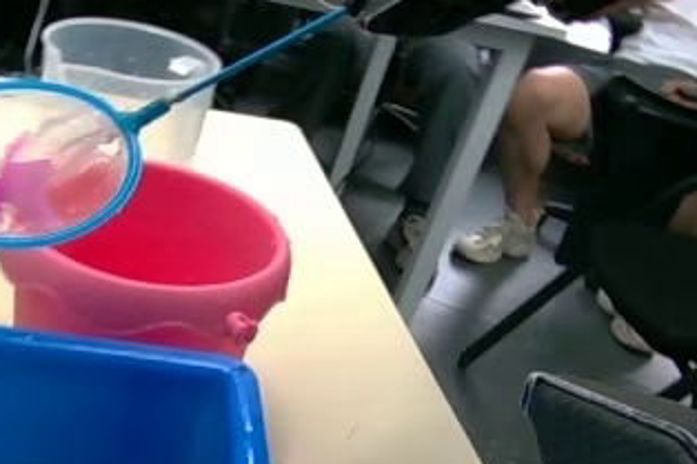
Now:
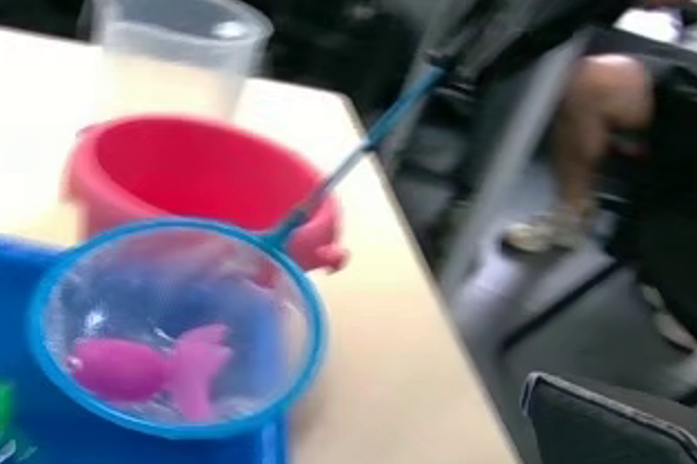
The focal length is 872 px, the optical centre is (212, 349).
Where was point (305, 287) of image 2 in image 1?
moved
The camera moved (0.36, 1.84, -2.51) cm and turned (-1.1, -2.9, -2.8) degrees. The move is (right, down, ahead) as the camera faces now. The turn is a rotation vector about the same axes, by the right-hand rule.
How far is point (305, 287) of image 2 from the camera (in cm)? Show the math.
Same point in image 1: it moved, so can't triangulate
Depth by eye: about 23.1 cm
